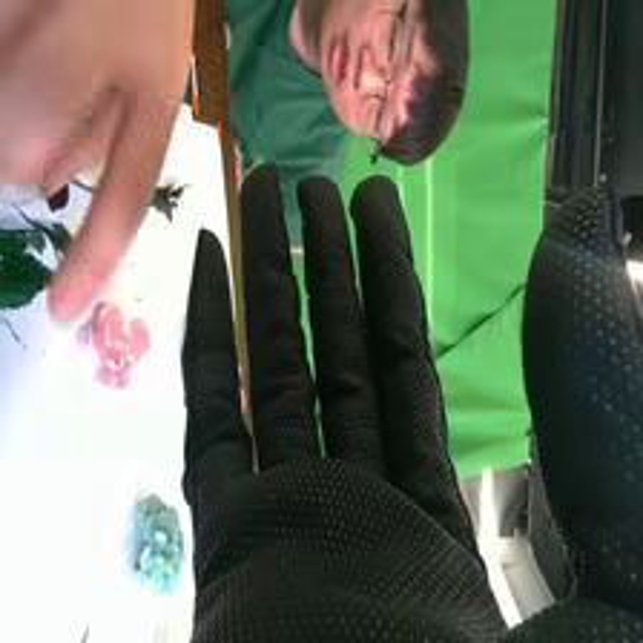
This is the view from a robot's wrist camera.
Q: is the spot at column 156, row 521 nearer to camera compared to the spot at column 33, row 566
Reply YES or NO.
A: NO
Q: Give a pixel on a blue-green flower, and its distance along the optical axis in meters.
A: column 156, row 543, 0.22 m
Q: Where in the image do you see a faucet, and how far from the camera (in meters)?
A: Not visible
